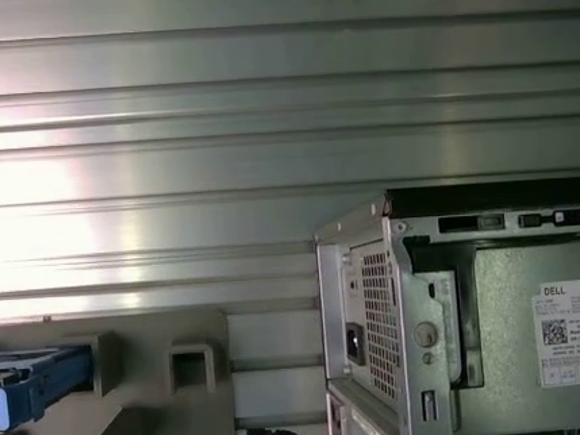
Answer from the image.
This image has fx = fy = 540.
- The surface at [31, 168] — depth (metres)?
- ~0.361 m
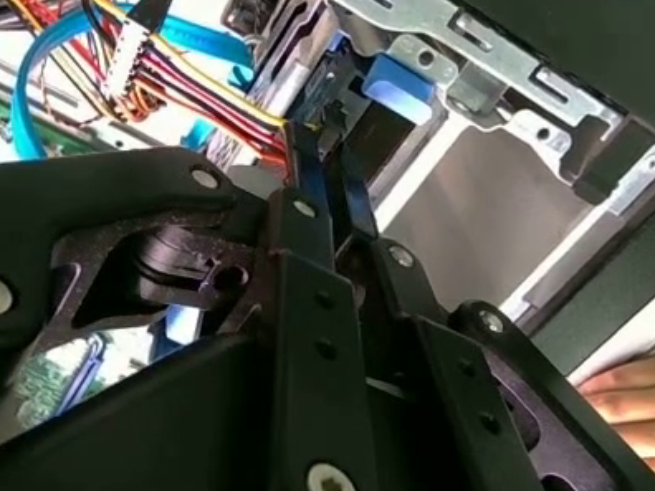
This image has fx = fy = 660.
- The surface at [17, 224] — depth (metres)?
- ~0.078 m
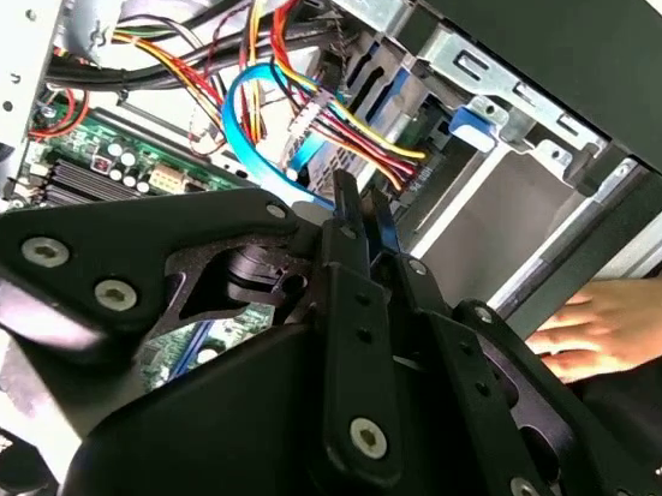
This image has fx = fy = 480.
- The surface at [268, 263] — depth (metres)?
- ~0.114 m
